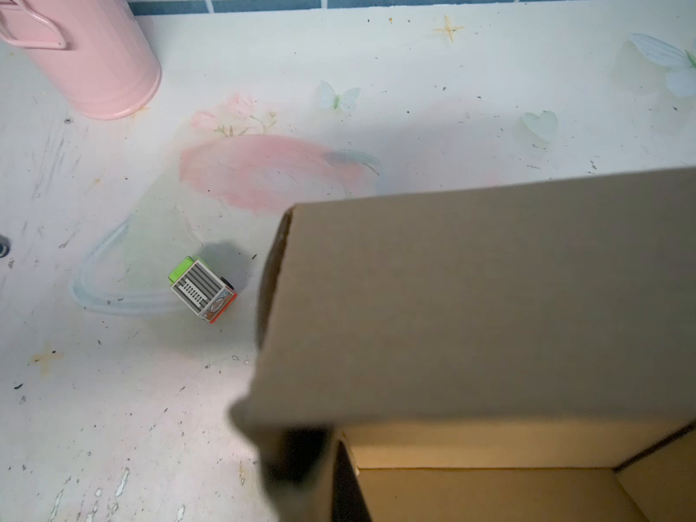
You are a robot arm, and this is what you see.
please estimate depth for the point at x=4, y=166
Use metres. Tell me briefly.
About 0.246m.

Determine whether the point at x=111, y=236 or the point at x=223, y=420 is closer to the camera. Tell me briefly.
Should be the point at x=223, y=420.

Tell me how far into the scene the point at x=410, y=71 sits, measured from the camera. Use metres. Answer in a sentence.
I'd estimate 0.323m.

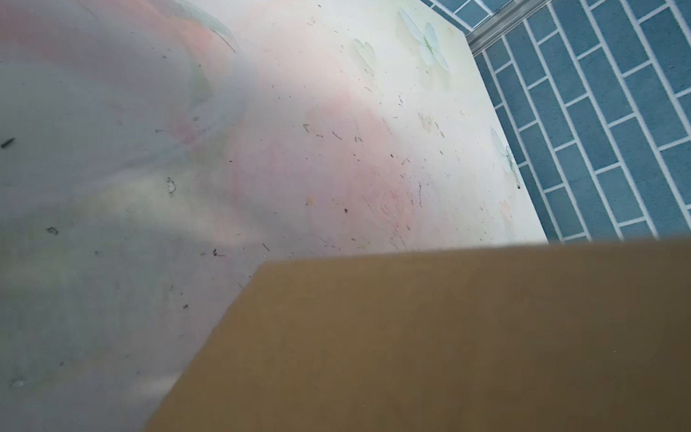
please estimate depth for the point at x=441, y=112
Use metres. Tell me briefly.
About 0.424m.

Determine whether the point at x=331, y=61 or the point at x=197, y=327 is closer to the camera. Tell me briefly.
Should be the point at x=197, y=327.

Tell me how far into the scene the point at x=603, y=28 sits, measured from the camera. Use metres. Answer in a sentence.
I'd estimate 0.564m.

